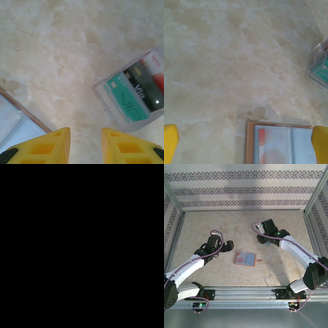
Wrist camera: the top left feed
Q1. which one is more distant the dark grey card at (145, 88) or the surface at (133, 148)
Reply in plain English.
A1. Of the dark grey card at (145, 88) and the surface at (133, 148), the camera is farther from the dark grey card at (145, 88).

Q2. which one is more distant the teal card at (126, 99) or the surface at (84, 101)
Reply in plain English.
A2. Of the teal card at (126, 99) and the surface at (84, 101), the camera is farther from the surface at (84, 101).

Q3. which one is more distant the surface at (160, 80) or the surface at (87, 26)
Reply in plain English.
A3. Of the surface at (160, 80) and the surface at (87, 26), the camera is farther from the surface at (87, 26).

Q4. What's the distance from my viewpoint to the surface at (49, 50)? Reply in plain English.
A4. In camera coordinates, the surface at (49, 50) has a depth of 288 mm.

Q5. How far back from the lens is the surface at (130, 12)? Reply in plain English.
A5. The depth of the surface at (130, 12) is 313 mm.

